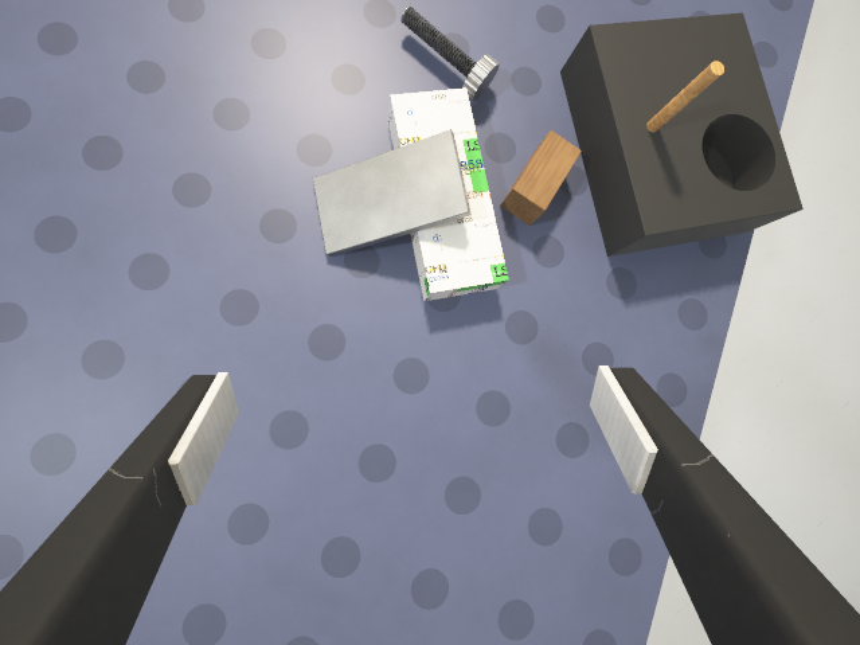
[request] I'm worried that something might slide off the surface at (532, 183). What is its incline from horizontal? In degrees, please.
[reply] approx. 0°
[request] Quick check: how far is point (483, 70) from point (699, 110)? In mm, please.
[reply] approx. 147 mm
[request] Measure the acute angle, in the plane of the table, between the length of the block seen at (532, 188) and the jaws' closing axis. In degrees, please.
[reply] approx. 57°
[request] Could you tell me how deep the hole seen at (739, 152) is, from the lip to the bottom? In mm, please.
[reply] approx. 37 mm
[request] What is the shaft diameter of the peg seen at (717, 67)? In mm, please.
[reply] approx. 8 mm
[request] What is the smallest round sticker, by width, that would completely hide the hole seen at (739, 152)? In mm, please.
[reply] approx. 55 mm
